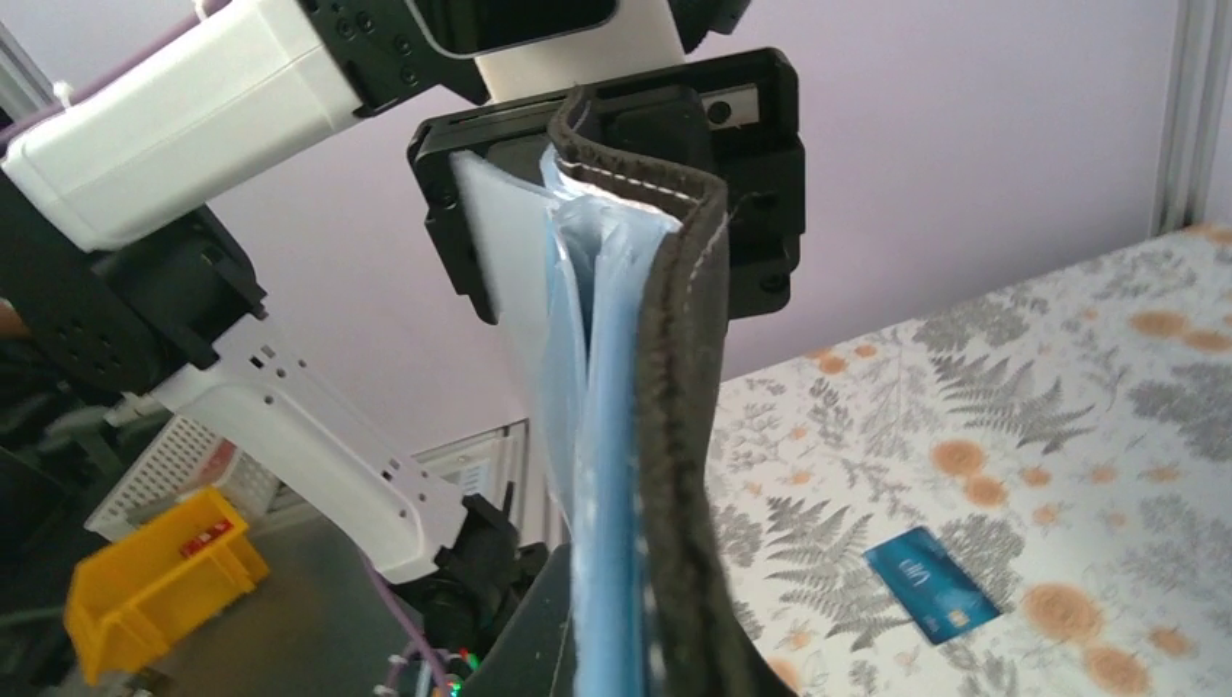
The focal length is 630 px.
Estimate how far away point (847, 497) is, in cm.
53.2
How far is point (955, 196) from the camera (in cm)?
66.0
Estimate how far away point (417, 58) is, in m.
0.212
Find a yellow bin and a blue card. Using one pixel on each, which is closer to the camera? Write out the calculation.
Yellow bin: at (151, 562), depth ≈ 70.2 cm
Blue card: at (934, 588), depth ≈ 44.3 cm
Comparison: 44.3 < 70.2
Closer: blue card
